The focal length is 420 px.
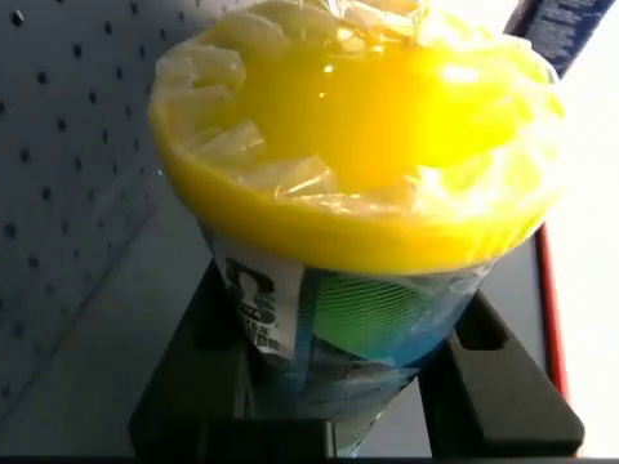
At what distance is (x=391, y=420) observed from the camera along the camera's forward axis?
0.239 m

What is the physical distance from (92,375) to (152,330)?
41mm

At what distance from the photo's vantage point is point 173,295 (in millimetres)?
279

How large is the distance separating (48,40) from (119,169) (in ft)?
0.309

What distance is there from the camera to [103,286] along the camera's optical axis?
0.280 meters

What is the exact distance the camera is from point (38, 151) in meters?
0.212

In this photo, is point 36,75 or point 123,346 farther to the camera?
point 123,346

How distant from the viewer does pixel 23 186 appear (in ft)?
0.683

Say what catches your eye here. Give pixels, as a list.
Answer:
- can (356, 129)

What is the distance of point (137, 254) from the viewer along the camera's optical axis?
0.983 ft

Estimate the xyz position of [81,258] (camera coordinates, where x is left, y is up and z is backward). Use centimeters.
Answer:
(14.3, -1.7, -26.2)

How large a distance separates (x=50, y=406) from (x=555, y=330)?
312 mm

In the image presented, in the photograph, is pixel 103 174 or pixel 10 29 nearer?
pixel 10 29

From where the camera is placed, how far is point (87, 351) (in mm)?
250

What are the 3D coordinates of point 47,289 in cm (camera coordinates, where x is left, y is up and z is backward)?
(15.1, -3.3, -23.8)

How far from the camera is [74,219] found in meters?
0.249

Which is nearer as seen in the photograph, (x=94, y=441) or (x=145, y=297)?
(x=94, y=441)
